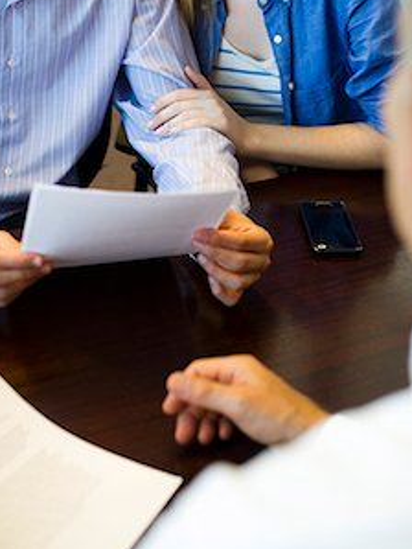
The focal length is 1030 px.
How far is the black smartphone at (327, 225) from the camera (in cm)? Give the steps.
Edges: (301, 204), (361, 252)
Physical size parallel to the image plane ≈ 8.7 cm
Size in pixels = √((361 − 301)² + (252 − 204)²) = 77 px
Distance = focal length × physical size / size in pixels = 1030 × 8.7 / 77 = 116.4 cm
